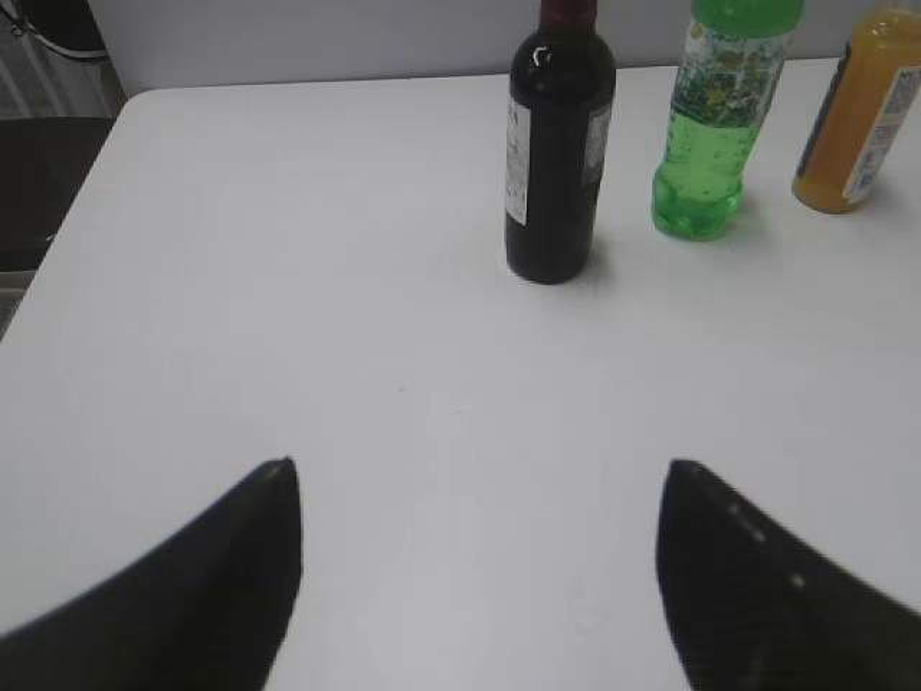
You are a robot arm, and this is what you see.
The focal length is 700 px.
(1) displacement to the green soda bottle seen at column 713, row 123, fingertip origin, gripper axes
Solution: right 0.148 m, then up 0.035 m, then forward 0.352 m
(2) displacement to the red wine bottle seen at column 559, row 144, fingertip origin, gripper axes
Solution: right 0.047 m, then up 0.028 m, then forward 0.299 m
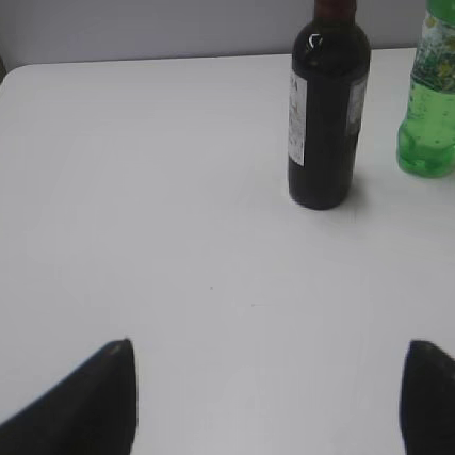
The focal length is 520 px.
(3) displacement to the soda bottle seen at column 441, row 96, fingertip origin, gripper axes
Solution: right 0.149 m, then up 0.030 m, then forward 0.354 m
